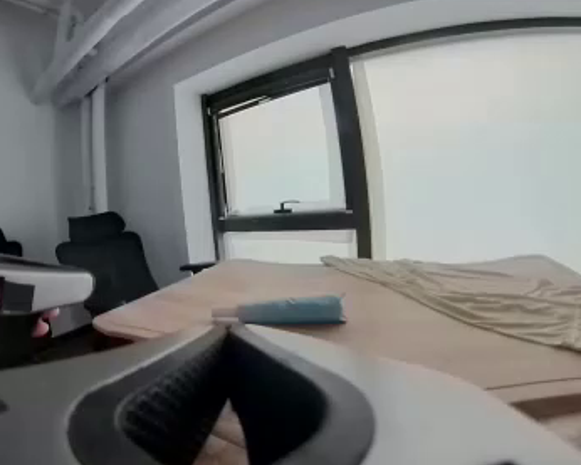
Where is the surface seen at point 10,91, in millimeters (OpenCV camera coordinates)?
(-2018, -1021, 958)

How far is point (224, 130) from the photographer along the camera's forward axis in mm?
1580

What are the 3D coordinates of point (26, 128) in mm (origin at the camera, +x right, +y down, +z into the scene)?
(-1947, -750, 1133)

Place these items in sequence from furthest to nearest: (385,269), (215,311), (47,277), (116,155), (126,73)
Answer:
(116,155)
(126,73)
(385,269)
(215,311)
(47,277)

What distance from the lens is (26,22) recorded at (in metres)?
0.894

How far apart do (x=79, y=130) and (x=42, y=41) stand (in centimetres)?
90.3

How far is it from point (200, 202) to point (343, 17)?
1.260 meters

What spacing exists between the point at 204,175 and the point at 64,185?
124.3 centimetres

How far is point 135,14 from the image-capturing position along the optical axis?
0.846 metres

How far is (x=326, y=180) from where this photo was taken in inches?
56.53

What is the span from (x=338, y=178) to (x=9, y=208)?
222.5 centimetres

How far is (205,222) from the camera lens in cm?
154.6

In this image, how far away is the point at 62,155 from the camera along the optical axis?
1.452 metres

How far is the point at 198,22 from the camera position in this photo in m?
1.025

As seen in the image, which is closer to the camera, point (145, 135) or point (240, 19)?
point (240, 19)

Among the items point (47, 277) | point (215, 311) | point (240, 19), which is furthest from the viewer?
point (240, 19)

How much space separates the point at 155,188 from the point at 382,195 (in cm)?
133.0

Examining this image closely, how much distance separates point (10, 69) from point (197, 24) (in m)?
1.599

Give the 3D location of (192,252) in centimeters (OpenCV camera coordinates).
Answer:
(-57.2, 13.0, 142.3)

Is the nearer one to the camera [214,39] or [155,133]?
[214,39]

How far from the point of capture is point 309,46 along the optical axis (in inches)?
44.06

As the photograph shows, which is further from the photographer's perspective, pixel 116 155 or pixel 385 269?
pixel 116 155

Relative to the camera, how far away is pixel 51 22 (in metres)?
1.102
